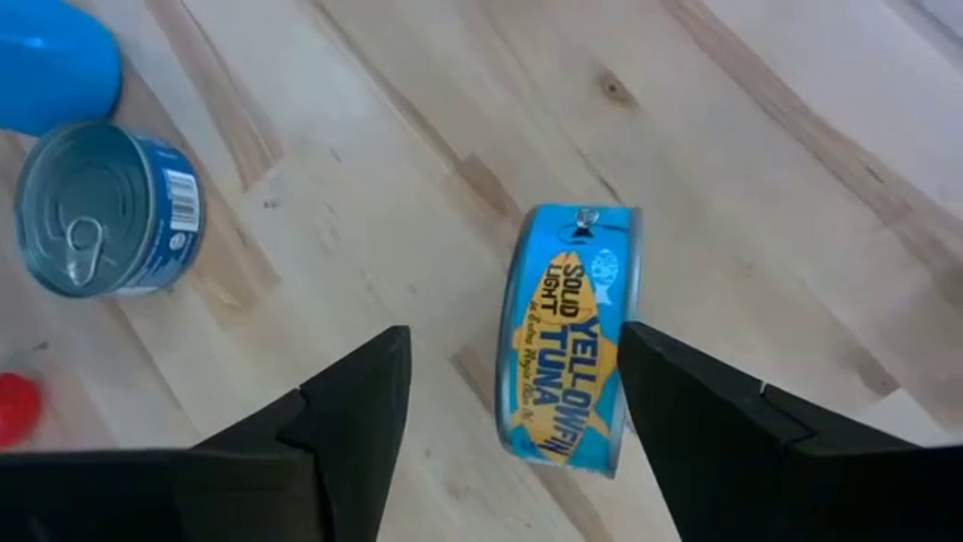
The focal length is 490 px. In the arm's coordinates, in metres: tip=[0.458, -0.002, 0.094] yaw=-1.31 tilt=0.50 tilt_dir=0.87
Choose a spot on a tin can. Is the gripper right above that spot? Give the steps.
Tin can: pixel (577, 261)
Where the gripper would land: (540, 342)
Gap right in the image ~ 0.009 m
Gap up in the image ~ 0.020 m
Image right, in the arm's axes = (cos(yaw), sin(yaw)) = (cos(-1.31), sin(-1.31)) = (0.258, -0.966)
Image up, in the arm's axes = (-sin(yaw), cos(yaw)) = (0.966, 0.258)
Move = gap right * image right + gap up * image up = 0.009 * (0.258, -0.966) + 0.020 * (0.966, 0.258) = (0.022, -0.004) m
Target = tip + move = (0.458, -0.002) + (0.022, -0.004) = (0.480, -0.006) m
Distance to move = sqrt(0.022**2 + (-0.004)**2) = 0.022 m
Lined up (within 0.02 m)? 0.022 >= 0.02, so no
